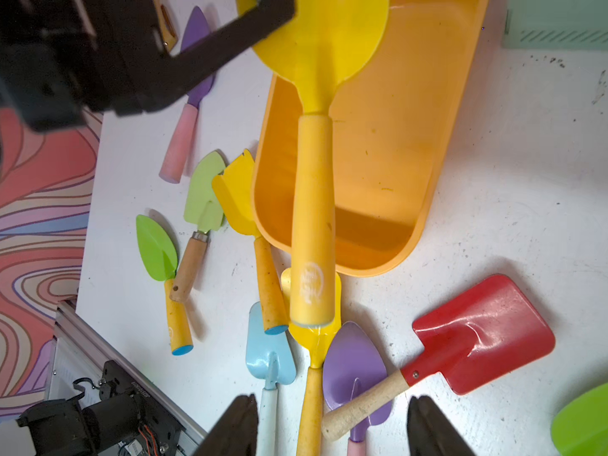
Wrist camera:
Which horizontal direction in the image must a gripper holding the red shovel at (487, 332) go to deliver it to the yellow shovel at (319, 49), left or right?
A: left B: right
A
Suppose the image is mirrored so that its left and right trade places. Is the red shovel at (487, 332) then on the right or left side?
A: left B: right
A
If a depth image from this camera shows near things brighter, would the red shovel at (487, 332) appear brighter than the yellow shovel at (319, 49)?
A: yes B: no
B
